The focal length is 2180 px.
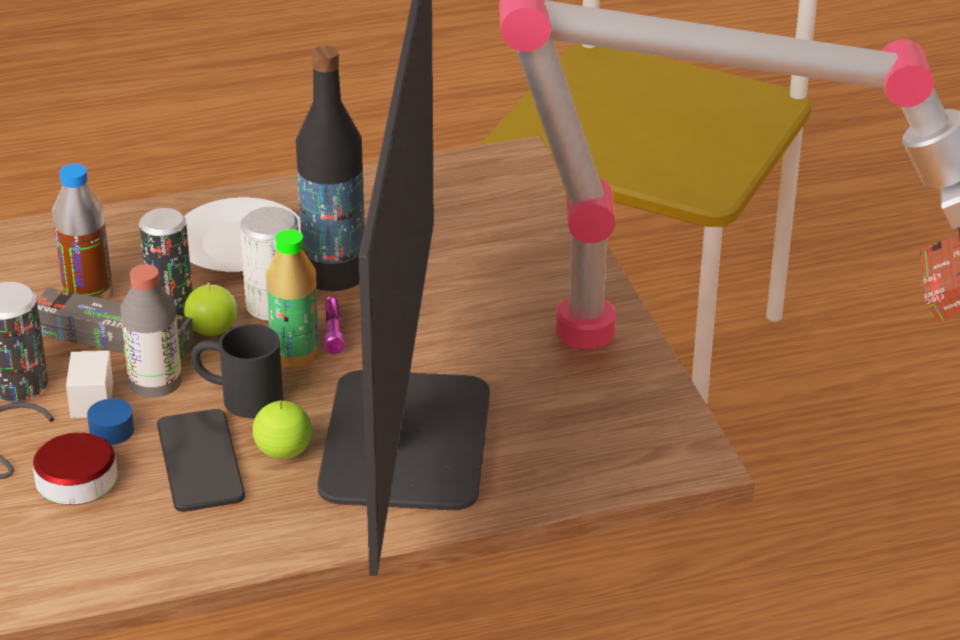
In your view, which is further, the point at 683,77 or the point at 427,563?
the point at 683,77

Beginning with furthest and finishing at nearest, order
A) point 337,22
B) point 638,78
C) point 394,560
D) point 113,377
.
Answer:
point 337,22 → point 638,78 → point 113,377 → point 394,560

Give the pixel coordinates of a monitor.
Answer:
[389,336]

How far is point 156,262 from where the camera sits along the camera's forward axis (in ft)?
8.071

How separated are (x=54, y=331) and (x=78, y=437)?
228 millimetres

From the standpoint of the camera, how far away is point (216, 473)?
2.296m

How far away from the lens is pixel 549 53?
227.4 cm

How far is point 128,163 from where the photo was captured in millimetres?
4301

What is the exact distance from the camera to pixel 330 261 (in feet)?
8.362

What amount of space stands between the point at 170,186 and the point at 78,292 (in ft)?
5.655

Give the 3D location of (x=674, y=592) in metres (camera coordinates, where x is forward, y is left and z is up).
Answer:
(3.333, -0.298, -0.417)

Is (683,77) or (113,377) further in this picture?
(683,77)

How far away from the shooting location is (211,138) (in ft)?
14.364

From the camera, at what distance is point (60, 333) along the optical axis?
2.488 meters

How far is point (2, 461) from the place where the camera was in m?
2.315

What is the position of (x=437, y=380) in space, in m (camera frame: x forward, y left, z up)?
(2.423, 0.047, -0.067)

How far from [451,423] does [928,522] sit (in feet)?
4.419

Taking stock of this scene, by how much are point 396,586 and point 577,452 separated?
1.060 metres
